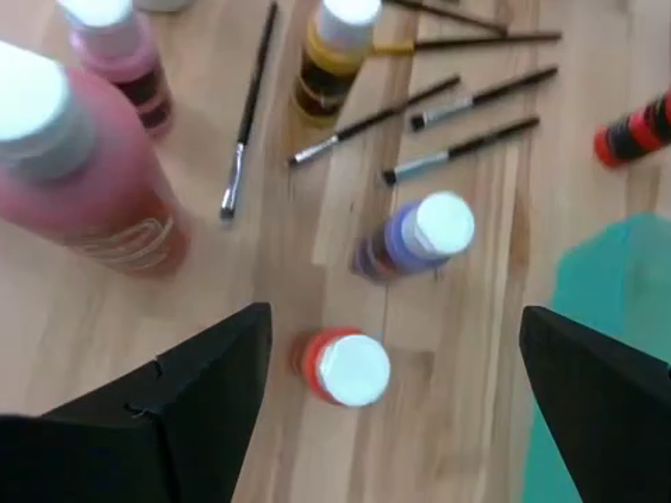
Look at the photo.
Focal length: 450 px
<question>To stack the pink bottle at column 55, row 161 on top of the small purple paint bottle at column 425, row 235, which way across the picture must the pink bottle at column 55, row 161 be moved, left or right?</question>
<answer>right</answer>
<question>To focus on the pink bottle at column 55, row 161 instead of the small purple paint bottle at column 425, row 235, should a photographer set the lens nearer or farther?</question>
<answer>nearer</answer>
<question>If someone wants the gripper to back off from the pink bottle at column 55, row 161, which way, right or left, should they move it in the camera's view?</question>
<answer>right</answer>
<question>Relative to the pink bottle at column 55, row 161, does the small purple paint bottle at column 425, row 235 belong to the foreground or the background of the shot?</question>
<answer>the background</answer>
